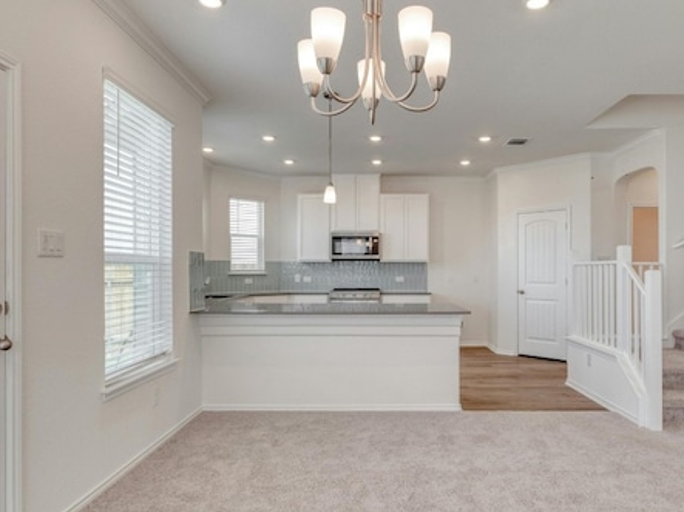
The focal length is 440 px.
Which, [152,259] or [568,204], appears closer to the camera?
[152,259]

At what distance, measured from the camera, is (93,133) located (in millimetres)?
2398

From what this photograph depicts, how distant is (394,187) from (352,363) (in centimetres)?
383

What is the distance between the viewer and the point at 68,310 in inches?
85.8

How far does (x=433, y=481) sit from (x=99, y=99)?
8.97ft

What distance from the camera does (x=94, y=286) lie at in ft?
7.80

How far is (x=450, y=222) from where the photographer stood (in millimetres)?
6932

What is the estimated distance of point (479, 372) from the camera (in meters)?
5.12

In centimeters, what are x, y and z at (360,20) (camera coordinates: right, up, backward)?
(12, 138, -269)

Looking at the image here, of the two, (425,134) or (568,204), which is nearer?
(425,134)

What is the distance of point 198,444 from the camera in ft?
9.89

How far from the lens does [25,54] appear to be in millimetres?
1994

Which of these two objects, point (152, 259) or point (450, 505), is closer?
point (450, 505)

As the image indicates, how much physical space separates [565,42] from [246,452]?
335 centimetres

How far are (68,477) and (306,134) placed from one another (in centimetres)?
371

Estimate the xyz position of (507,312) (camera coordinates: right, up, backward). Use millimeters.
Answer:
(2408, -828, -6300)

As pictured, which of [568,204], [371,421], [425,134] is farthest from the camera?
[568,204]

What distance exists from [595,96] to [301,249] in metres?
4.17

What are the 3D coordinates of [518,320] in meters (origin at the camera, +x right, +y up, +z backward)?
(2.52, -0.92, -6.17)

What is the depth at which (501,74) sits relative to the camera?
3.33 metres

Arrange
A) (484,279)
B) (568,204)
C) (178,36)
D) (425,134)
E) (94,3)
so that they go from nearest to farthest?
1. (94,3)
2. (178,36)
3. (425,134)
4. (568,204)
5. (484,279)

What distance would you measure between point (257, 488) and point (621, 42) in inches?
137

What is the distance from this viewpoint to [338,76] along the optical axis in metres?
3.38
